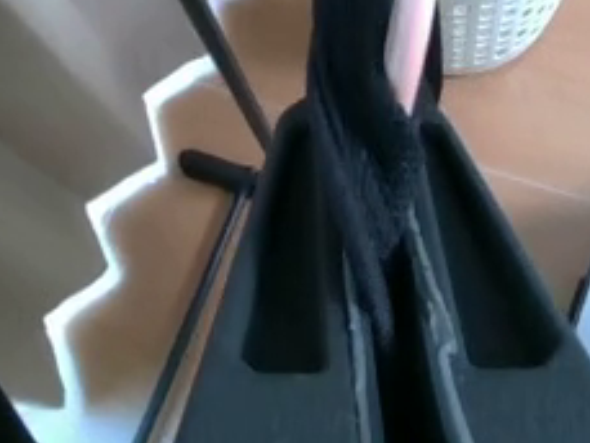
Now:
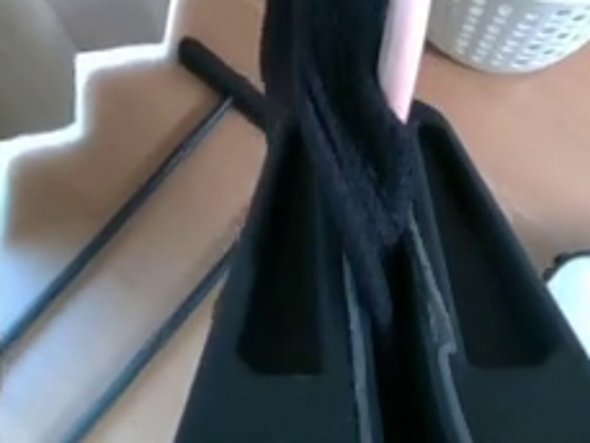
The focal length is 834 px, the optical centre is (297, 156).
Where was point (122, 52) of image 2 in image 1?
[126, 185]
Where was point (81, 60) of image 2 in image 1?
[91, 207]
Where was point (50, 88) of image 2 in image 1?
[70, 241]
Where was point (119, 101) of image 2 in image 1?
[144, 232]
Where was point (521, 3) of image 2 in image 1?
out of view
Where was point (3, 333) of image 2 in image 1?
out of view
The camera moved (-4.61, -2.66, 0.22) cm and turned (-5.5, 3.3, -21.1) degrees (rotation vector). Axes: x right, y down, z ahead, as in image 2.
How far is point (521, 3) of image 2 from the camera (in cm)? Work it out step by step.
Match in image 1: out of view, so can't triangulate
Depth by eye ~ 106.8 cm
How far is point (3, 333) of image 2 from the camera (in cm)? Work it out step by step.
Match in image 1: out of view, so can't triangulate
Depth by eye ~ 121.5 cm
